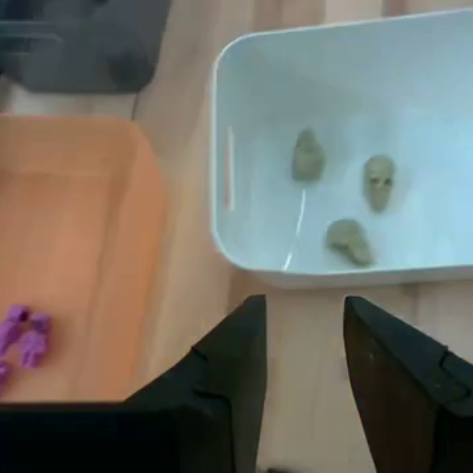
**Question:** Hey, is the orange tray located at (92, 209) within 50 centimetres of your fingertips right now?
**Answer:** yes

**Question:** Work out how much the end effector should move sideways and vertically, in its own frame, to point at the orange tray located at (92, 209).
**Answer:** left: 13.8 centimetres, then down: 2.9 centimetres

